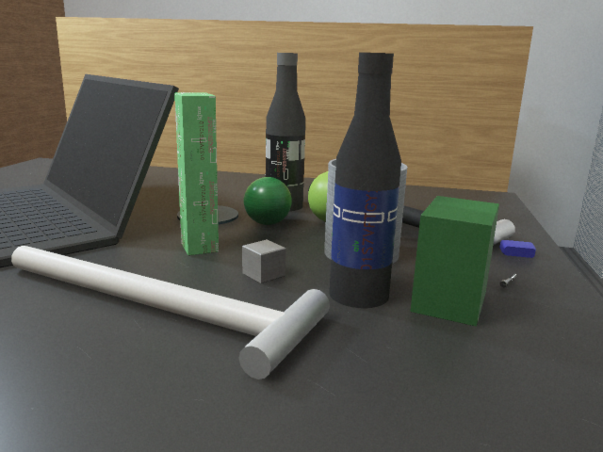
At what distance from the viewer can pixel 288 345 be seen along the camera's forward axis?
0.394m

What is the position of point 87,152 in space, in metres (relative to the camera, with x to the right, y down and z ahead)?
(-0.316, -0.109, 0.760)

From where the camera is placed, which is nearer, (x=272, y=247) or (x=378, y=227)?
(x=378, y=227)

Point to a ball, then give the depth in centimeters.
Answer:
(268, 201), 68.5 centimeters

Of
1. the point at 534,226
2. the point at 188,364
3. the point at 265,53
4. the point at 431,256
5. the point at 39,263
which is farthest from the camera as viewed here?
the point at 265,53

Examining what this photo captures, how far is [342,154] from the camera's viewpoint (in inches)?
18.22

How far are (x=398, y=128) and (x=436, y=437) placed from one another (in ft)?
2.741

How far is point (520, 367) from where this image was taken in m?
0.403

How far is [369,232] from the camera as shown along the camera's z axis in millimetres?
467

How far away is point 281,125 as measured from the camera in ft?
2.459

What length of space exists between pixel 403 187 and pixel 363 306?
161 millimetres

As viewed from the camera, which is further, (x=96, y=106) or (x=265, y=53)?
(x=265, y=53)

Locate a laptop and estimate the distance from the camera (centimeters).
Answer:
[89,170], 73.4 centimeters

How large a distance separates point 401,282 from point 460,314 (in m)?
0.095

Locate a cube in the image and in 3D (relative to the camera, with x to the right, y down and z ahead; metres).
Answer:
(264, 261), at (-0.038, 0.036, 0.530)

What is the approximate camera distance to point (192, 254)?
0.605m

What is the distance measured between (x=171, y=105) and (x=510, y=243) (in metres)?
0.452

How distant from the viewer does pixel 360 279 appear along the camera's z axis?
0.481 metres

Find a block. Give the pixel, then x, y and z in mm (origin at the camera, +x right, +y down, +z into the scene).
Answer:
[453, 259], at (134, 30, 455)

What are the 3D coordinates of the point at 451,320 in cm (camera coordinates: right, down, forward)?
(13.7, 8.7, 47.1)

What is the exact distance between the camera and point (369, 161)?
448mm
